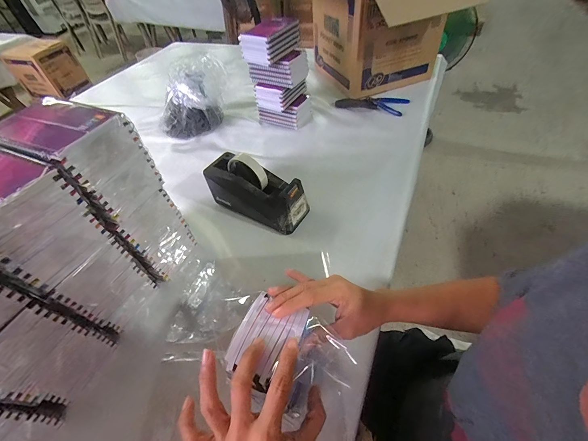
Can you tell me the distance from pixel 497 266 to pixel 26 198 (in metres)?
1.618

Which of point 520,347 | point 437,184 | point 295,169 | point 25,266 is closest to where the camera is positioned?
point 520,347

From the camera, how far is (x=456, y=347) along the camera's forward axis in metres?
0.501

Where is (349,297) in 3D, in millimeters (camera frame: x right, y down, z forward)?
(61, 85, 309)

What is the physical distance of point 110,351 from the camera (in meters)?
0.422

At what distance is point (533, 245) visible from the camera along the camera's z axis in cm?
135.6

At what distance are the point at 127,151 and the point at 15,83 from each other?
2.283 metres

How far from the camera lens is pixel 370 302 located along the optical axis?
1.063 ft

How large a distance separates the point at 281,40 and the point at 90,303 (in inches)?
28.23

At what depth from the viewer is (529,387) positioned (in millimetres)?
221

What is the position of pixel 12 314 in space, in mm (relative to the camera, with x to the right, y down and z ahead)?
(-289, 96, 288)

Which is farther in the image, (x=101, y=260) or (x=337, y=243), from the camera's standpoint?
(x=337, y=243)

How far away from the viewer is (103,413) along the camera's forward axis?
0.375 meters

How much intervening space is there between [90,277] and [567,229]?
1.914m

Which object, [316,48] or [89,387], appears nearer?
[89,387]

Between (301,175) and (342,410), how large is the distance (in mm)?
465

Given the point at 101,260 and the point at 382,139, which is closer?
the point at 101,260

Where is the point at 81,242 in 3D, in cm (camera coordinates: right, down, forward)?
(-24.5, 2.6, 32.5)

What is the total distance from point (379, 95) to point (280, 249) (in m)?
0.596

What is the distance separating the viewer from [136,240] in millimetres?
401

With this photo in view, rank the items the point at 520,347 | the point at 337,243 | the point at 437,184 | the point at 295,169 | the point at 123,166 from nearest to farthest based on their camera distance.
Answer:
the point at 520,347, the point at 123,166, the point at 337,243, the point at 295,169, the point at 437,184

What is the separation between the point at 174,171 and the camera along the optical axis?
688mm

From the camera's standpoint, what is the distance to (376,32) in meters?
0.693
